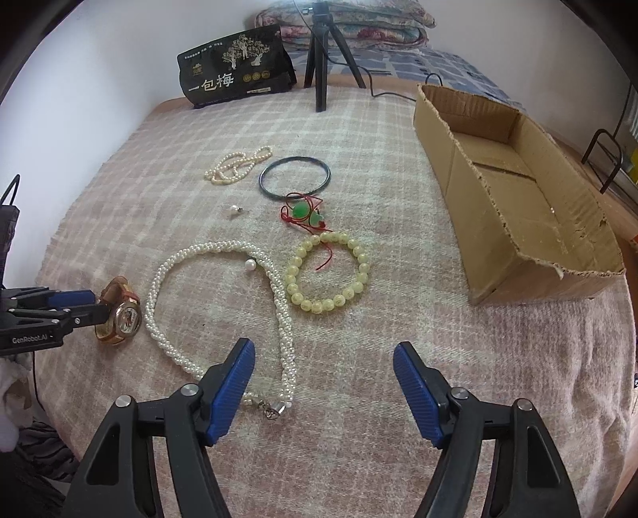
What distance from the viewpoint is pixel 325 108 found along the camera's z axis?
303 millimetres

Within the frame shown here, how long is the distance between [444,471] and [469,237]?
0.486ft

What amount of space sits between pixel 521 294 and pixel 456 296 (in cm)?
4.9

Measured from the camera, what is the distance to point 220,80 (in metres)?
0.34

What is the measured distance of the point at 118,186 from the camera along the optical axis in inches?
10.91

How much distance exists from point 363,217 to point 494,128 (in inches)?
10.29

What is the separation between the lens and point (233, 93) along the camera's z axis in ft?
1.19

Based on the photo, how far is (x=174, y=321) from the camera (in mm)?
164

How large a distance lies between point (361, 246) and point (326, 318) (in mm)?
61

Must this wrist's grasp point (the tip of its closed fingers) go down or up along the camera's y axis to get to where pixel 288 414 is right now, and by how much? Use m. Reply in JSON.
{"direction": "down", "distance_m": 0.046}

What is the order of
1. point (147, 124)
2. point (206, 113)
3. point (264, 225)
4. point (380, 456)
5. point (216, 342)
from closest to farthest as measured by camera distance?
1. point (380, 456)
2. point (216, 342)
3. point (264, 225)
4. point (206, 113)
5. point (147, 124)

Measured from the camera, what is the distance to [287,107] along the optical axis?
1.050ft

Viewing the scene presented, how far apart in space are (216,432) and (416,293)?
0.468ft

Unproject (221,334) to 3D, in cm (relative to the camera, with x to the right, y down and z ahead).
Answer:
(-6.9, 3.9, 15.7)

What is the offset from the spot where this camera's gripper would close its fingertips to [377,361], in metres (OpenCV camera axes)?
(0.033, 0.014, 0.011)

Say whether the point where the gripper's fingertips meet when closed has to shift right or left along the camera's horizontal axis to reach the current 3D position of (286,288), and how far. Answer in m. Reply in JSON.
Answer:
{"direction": "left", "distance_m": 0.025}

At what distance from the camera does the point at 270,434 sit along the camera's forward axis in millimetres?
124

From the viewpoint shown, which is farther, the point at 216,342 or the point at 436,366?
the point at 216,342

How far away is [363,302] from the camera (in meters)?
0.16

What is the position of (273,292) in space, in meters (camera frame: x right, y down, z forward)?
(-0.033, 0.011, 0.169)

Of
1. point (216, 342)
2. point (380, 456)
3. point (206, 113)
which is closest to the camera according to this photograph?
point (380, 456)

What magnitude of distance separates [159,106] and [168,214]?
1.725 ft

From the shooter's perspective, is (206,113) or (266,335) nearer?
(266,335)

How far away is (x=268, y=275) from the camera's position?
171 mm

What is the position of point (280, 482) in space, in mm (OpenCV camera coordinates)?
(-24, 124, 108)

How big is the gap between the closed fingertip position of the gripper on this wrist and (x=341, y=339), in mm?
24

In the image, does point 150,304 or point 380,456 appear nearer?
point 380,456
